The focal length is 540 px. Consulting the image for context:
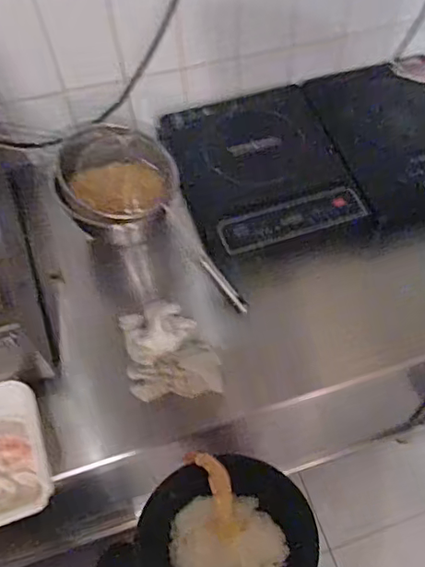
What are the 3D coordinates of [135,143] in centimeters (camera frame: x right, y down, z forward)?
(-11.6, -20.9, 91.8)

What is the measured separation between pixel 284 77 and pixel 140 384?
0.704m

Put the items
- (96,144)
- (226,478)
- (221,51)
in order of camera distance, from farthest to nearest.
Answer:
(221,51)
(96,144)
(226,478)

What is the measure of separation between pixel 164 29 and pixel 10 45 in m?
0.240

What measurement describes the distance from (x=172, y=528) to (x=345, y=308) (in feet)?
3.566

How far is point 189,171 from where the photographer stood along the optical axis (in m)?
1.145

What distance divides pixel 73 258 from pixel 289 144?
47.4 cm

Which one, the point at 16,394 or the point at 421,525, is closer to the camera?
the point at 16,394

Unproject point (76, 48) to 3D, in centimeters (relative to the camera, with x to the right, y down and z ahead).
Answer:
(-21.3, -36.5, 99.0)

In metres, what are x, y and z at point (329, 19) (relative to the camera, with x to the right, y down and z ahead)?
(0.227, -0.484, 1.113)

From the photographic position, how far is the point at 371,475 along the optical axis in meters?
1.481

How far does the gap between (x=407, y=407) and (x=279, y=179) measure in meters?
0.776

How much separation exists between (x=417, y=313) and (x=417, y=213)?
10.35 inches

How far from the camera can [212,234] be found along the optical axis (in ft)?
3.853

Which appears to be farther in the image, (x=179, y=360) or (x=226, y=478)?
(x=179, y=360)

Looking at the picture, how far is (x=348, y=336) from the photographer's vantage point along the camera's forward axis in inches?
60.82

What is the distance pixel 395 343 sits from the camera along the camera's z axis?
1.439 metres

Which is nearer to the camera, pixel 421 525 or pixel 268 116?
pixel 268 116

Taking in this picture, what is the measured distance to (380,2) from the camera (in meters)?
1.115

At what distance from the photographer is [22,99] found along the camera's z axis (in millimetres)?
1015

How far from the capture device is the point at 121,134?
906 mm

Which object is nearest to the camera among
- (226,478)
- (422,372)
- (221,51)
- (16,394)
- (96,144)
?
(226,478)

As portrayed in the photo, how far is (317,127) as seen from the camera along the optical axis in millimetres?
1126
